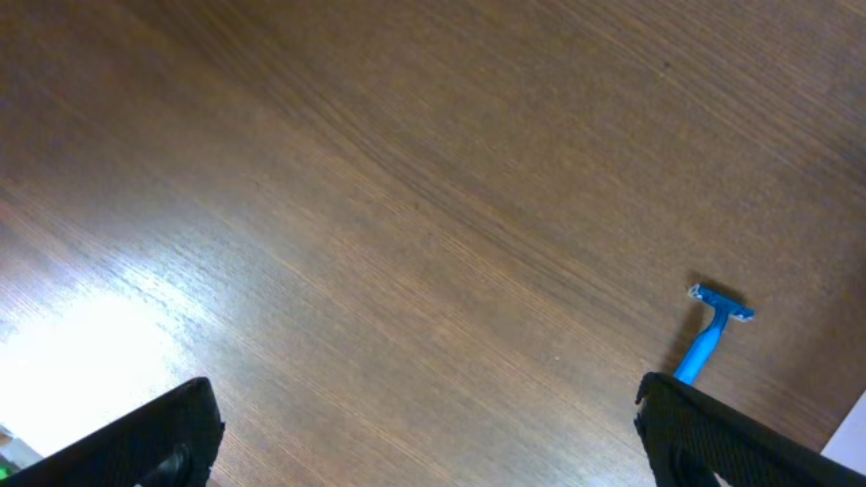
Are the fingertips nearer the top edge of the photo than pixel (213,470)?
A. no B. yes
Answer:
B
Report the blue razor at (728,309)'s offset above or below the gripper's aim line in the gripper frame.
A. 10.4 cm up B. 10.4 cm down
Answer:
B
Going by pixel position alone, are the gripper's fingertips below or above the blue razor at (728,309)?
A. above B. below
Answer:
B
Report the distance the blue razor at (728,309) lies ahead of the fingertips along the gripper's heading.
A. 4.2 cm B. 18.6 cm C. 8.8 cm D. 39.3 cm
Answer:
B
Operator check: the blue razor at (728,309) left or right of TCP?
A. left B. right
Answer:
B
